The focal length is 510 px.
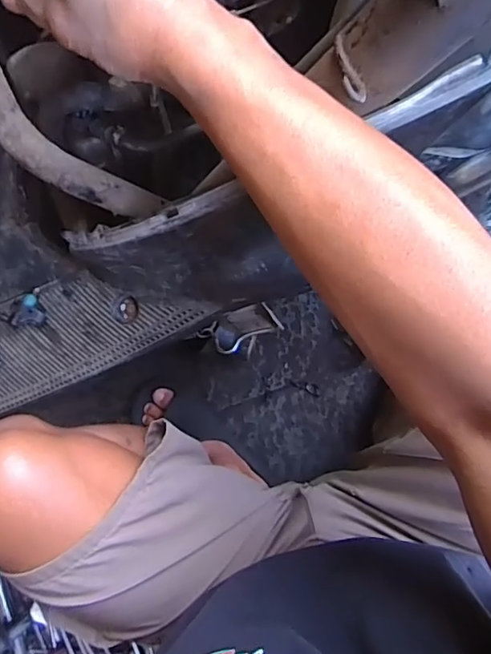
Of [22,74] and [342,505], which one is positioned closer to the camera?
[22,74]

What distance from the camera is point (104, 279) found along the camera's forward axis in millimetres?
527

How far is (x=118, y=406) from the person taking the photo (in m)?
0.810

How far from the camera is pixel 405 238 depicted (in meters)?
0.228

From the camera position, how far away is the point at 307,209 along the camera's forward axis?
0.246 meters

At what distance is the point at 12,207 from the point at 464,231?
510mm

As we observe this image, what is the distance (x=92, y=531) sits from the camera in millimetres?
405

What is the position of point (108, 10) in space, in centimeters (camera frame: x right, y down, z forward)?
(-6.7, -15.5, 24.9)

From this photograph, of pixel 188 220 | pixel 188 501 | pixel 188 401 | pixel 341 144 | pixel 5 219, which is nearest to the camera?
pixel 341 144

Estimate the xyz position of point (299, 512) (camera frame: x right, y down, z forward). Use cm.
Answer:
(5.7, 19.7, 54.0)

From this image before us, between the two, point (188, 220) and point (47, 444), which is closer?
point (188, 220)

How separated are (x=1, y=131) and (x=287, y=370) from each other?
54.2 centimetres

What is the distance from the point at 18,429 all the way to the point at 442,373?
32.6 centimetres

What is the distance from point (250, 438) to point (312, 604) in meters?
0.448

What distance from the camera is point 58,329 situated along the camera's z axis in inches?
21.97

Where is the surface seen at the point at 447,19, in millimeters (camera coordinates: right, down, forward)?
(91, -138, 228)

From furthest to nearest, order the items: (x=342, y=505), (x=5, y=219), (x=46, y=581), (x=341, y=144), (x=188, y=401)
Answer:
(x=188, y=401)
(x=5, y=219)
(x=342, y=505)
(x=46, y=581)
(x=341, y=144)

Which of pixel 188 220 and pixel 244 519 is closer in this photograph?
pixel 188 220

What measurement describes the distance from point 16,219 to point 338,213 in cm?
45.9

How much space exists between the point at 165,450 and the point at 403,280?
31.5 centimetres

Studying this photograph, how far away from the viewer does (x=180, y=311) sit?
0.499 metres

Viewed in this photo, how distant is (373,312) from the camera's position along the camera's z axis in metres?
0.245

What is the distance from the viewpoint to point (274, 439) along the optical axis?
0.785 metres
